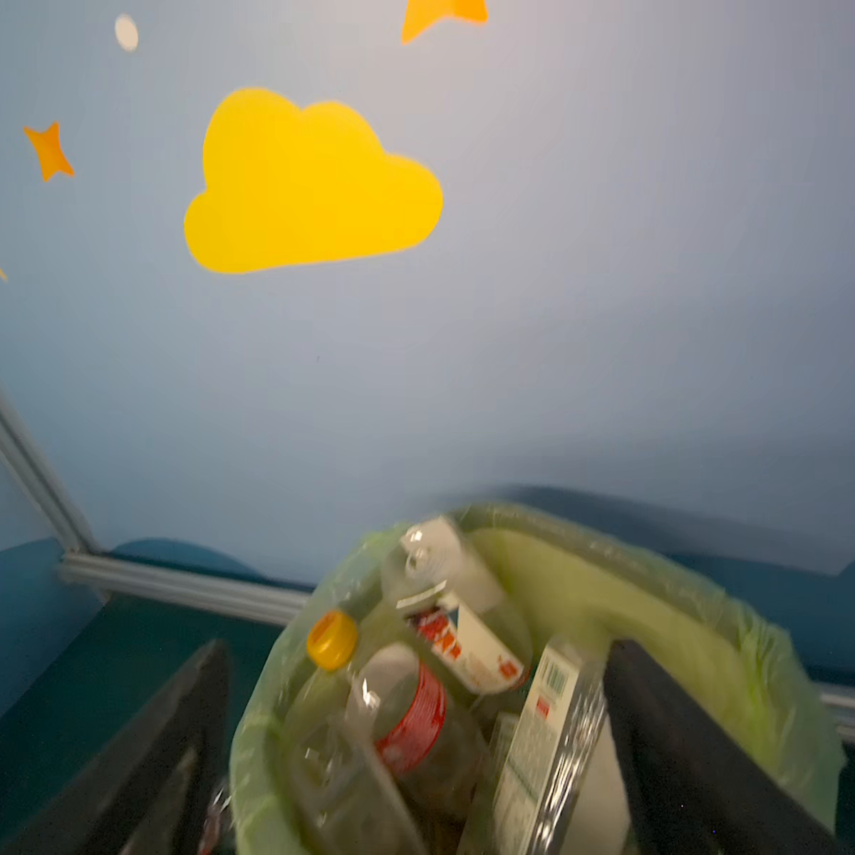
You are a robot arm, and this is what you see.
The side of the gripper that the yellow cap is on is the left.
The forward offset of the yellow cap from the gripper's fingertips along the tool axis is fourteen centimetres.
